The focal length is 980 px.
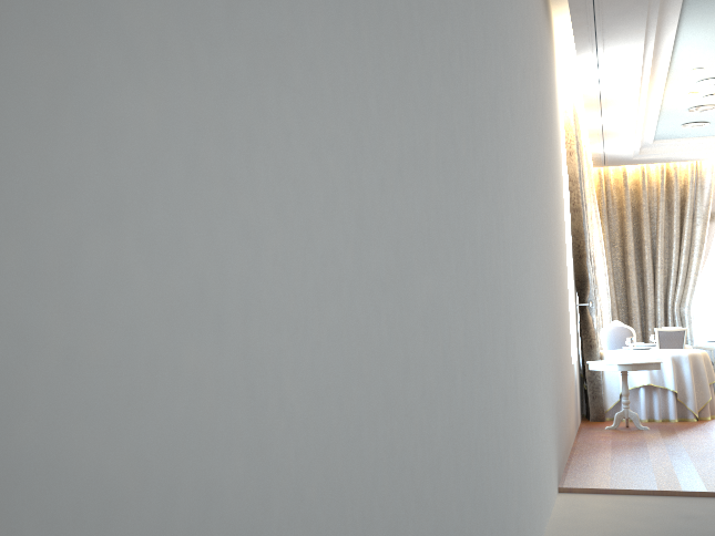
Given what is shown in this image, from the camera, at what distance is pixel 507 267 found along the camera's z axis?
15.4 feet

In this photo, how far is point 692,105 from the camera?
14576mm

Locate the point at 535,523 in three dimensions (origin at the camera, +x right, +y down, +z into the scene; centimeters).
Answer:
(97, 140, 554)

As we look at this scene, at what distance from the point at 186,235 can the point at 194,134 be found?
127 mm

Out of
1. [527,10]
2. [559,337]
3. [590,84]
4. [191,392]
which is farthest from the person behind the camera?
[590,84]

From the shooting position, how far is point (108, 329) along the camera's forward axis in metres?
0.95

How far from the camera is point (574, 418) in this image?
426 inches

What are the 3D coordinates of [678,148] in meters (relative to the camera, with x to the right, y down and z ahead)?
(5.57, -2.08, 17.42)

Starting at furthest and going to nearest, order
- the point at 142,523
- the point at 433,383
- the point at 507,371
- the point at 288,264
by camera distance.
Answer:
the point at 507,371, the point at 433,383, the point at 288,264, the point at 142,523

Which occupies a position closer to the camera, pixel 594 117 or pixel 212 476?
pixel 212 476

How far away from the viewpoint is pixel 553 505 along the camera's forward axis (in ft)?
22.9

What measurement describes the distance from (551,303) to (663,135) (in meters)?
10.1

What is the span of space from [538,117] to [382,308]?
5.56 m

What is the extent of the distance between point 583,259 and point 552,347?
503 centimetres

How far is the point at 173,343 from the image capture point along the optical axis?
110cm

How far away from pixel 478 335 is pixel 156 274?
2.62 meters

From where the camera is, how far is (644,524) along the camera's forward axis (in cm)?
635

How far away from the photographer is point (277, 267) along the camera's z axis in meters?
1.46

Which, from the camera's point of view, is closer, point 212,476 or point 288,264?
point 212,476

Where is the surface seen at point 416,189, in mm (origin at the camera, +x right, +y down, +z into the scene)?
(151, -203, 2554)

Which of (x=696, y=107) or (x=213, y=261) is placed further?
(x=696, y=107)

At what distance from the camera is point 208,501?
118 cm

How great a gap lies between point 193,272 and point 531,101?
19.4ft
